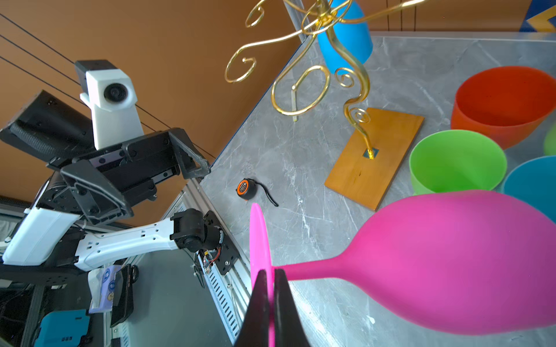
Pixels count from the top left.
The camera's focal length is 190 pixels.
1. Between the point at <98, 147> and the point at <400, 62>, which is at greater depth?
the point at <400, 62>
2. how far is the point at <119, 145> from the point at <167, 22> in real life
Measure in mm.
506 millimetres
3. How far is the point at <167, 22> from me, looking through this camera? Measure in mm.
556 millimetres
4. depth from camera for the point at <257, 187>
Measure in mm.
591 millimetres
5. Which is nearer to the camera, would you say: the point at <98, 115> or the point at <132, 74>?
the point at <98, 115>
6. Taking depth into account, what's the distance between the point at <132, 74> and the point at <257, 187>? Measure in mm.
470 millimetres
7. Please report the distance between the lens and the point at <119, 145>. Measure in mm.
227 millimetres
